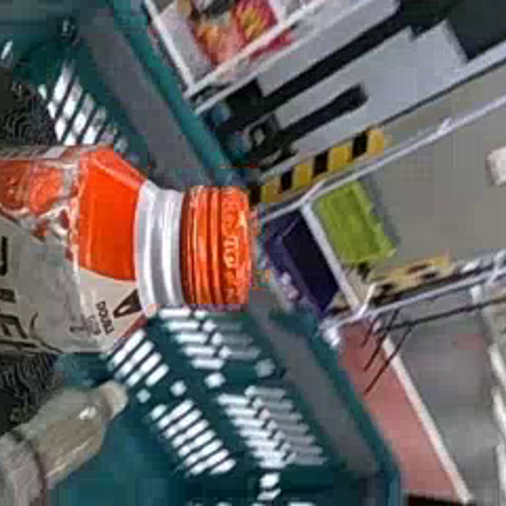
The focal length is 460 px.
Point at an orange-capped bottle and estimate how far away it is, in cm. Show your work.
Pixel: (20, 247)
Opposite edges: (48, 148), (48, 351)
Size in the image = 351 - 148 = 203 px
Real size ≈ 6.3 cm
Depth = focal length × real size / size in the image = 460 × 6.3 / 203 = 14.3 cm
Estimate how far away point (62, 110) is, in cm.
33.4
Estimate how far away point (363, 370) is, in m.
2.577
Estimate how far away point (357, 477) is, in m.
0.380
